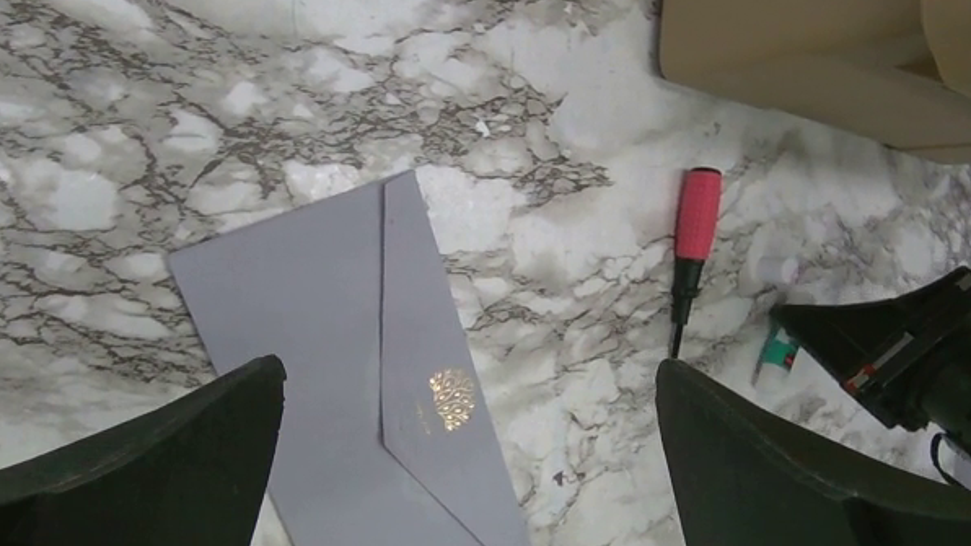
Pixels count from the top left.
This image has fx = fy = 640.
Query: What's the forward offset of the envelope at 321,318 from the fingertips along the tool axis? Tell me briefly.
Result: Along the tool axis, the envelope at 321,318 sits beyond the tool tip by 8.7 centimeters.
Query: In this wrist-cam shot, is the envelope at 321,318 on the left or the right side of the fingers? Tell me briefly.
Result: Relative to the gripper, the envelope at 321,318 is on the left.
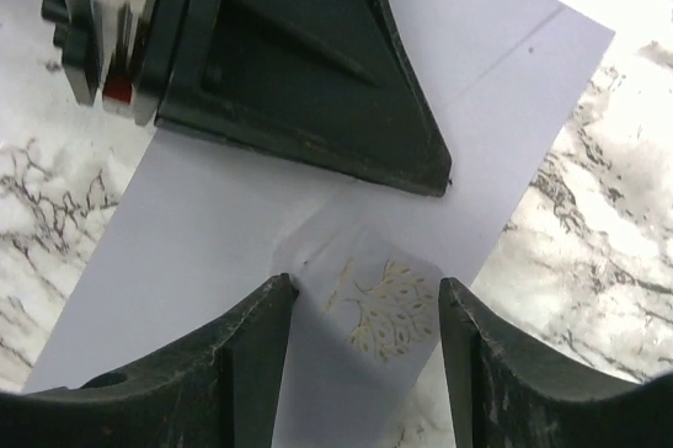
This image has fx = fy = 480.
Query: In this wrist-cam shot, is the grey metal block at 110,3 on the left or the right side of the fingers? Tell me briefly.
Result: Relative to the gripper, the grey metal block at 110,3 is on the left.
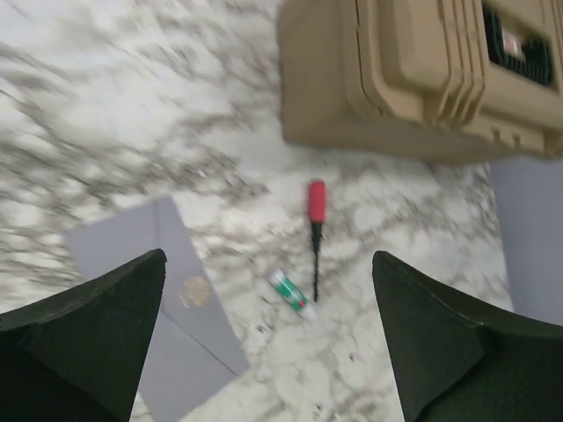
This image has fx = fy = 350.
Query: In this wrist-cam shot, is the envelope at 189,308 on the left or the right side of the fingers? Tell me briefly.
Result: Relative to the gripper, the envelope at 189,308 is on the left.
